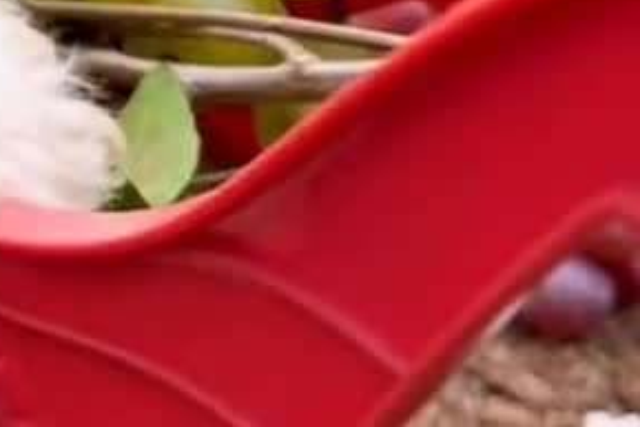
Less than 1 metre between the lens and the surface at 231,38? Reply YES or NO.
YES
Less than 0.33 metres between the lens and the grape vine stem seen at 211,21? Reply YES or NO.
NO
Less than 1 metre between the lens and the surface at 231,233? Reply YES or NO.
YES
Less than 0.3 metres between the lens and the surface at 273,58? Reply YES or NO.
NO
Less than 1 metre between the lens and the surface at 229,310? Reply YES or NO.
YES
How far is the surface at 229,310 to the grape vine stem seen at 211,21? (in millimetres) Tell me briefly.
Straight-line distance, the surface at 229,310 to the grape vine stem seen at 211,21: 86 millimetres.
